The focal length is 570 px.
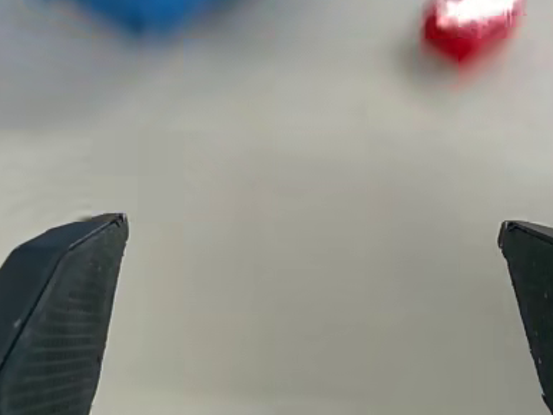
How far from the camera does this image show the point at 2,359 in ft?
0.19

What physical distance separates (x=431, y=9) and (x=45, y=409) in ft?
0.60

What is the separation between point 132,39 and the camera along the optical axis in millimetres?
194

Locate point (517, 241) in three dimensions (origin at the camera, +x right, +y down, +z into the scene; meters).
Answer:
(0.041, 0.006, 0.096)

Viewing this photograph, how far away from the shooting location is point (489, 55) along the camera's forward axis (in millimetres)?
197

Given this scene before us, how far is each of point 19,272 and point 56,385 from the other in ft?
0.05

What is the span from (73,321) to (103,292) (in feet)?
0.04

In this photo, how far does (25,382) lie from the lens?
6.2 centimetres

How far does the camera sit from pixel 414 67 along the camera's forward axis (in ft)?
0.63

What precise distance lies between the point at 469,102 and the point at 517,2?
48 millimetres

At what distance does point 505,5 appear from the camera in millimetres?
200

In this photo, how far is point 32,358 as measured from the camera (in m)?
0.06

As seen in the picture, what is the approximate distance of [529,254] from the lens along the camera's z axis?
0.09 meters

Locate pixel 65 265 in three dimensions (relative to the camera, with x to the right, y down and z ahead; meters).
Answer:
(-0.027, 0.008, 0.073)

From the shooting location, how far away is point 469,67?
0.19 metres

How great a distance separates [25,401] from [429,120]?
14.9cm

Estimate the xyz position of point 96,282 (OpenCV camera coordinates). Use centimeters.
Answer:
(-2.7, 1.1, 8.5)
